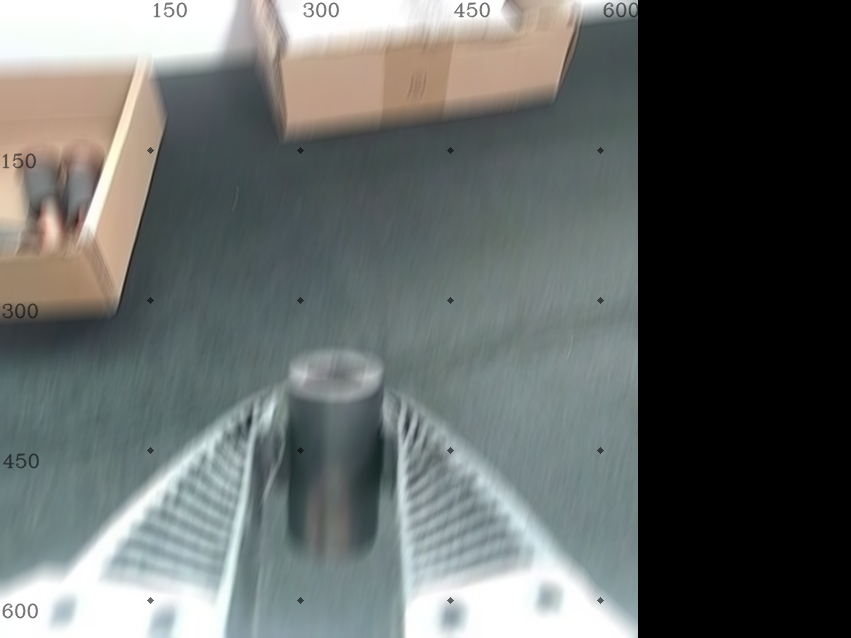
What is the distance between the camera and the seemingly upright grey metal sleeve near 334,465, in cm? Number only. 11.7
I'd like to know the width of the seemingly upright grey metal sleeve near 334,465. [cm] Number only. 1.8
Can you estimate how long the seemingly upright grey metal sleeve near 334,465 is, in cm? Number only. 4.0
